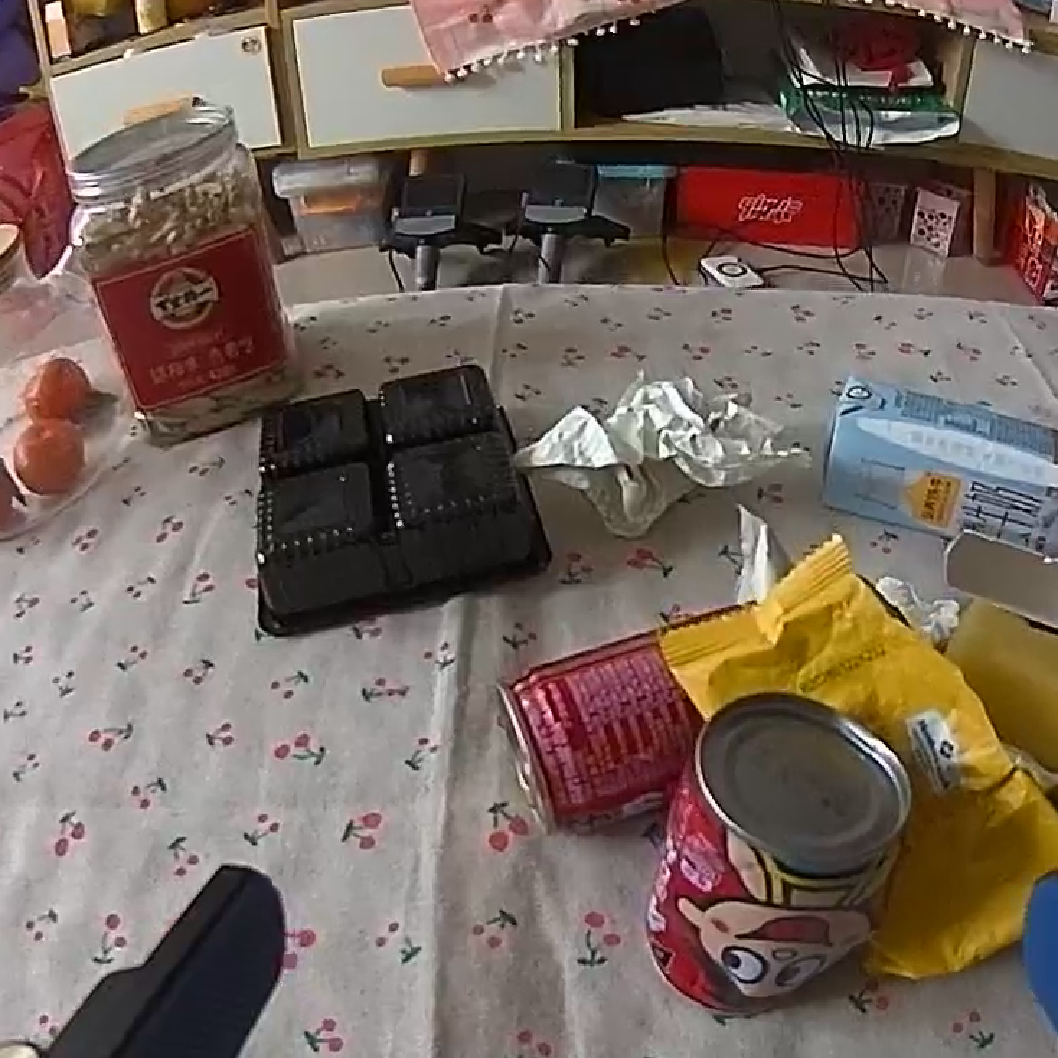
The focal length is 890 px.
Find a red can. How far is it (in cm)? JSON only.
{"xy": [796, 803], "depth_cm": 18.9}
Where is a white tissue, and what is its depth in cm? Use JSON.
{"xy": [668, 446], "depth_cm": 32.4}
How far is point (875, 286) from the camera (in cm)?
117.1
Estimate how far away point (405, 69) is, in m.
0.968
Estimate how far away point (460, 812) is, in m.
0.267
